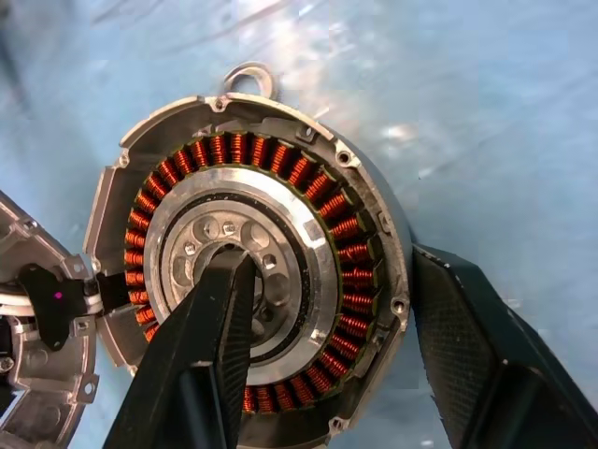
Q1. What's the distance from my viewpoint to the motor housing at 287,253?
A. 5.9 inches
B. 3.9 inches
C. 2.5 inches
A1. B.

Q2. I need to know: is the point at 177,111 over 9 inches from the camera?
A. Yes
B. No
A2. B.

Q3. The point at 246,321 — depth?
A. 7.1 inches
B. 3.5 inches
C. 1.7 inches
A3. B.

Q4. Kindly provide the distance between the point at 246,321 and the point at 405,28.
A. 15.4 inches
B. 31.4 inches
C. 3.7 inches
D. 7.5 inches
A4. C.

